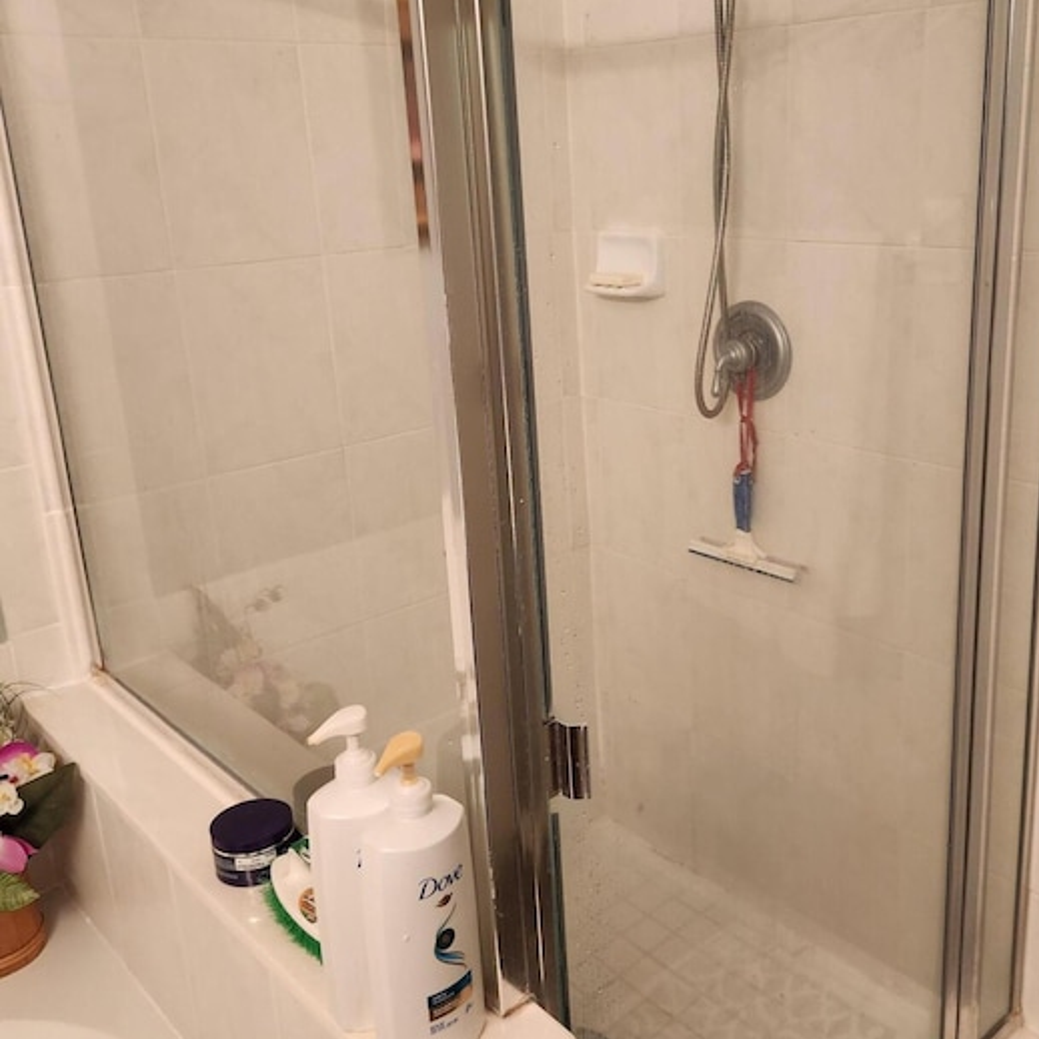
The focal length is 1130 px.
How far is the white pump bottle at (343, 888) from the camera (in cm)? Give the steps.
Edges: (357, 704), (349, 1032)
Actual size ~ 26.3 cm
Size in the image = sqrt((357 - 349)**2 + (1032 - 704)**2) = 328 px
Distance = focal length * actual size / size in the image = 1130 * 26.3 / 328 = 90.6 cm
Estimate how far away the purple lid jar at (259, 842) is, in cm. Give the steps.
Edges: (209, 836), (299, 836)
Actual size ~ 9.0 cm
Size in the image = 299 - 209 = 90 px
Distance = focal length * actual size / size in the image = 1130 * 9.0 / 90 = 113.0 cm
